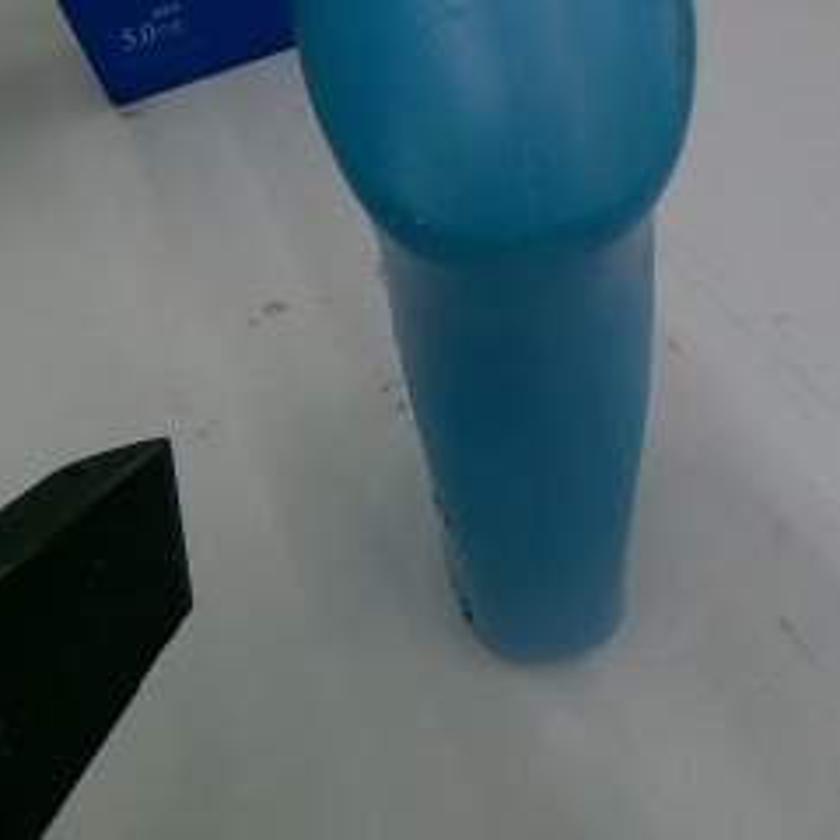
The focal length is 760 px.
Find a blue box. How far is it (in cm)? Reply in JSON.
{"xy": [159, 43], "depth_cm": 38.9}
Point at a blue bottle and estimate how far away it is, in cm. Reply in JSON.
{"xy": [505, 106], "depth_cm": 8.6}
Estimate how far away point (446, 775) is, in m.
0.185
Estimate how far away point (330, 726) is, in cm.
19.5
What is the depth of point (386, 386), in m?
0.264
